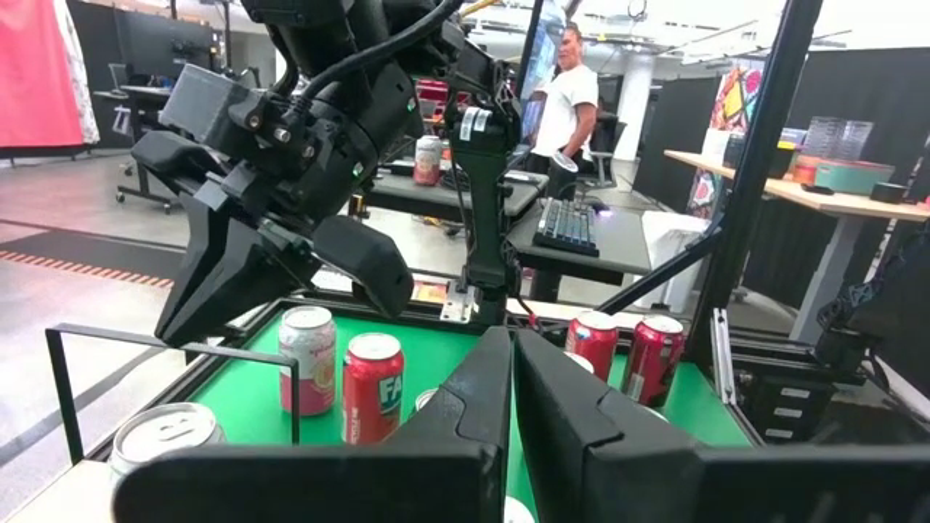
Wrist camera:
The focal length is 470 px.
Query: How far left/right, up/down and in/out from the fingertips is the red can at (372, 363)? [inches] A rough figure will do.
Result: 4 inches left, 8 inches down, 13 inches forward
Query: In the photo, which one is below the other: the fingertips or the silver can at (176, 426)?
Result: the silver can at (176, 426)
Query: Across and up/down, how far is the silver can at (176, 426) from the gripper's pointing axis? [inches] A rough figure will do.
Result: 8 inches left, 6 inches down
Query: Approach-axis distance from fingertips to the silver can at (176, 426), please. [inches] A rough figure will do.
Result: 6 inches
